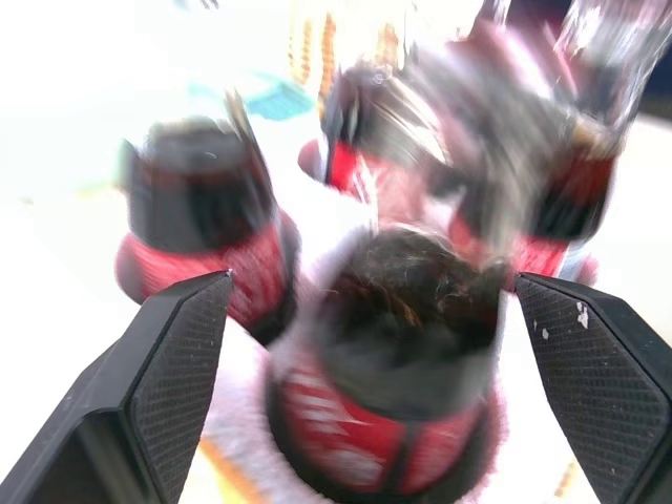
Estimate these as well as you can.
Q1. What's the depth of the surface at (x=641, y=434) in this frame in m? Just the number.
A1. 0.062

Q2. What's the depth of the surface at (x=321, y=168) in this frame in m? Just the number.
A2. 0.189

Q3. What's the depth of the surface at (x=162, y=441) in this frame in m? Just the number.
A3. 0.064

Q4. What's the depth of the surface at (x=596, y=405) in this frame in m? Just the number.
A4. 0.072

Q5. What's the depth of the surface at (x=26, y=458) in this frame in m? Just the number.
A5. 0.052

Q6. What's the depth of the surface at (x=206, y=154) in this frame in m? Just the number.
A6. 0.121

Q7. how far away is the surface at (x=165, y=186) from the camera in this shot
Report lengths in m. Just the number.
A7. 0.120

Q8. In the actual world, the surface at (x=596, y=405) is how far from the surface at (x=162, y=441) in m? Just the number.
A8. 0.073

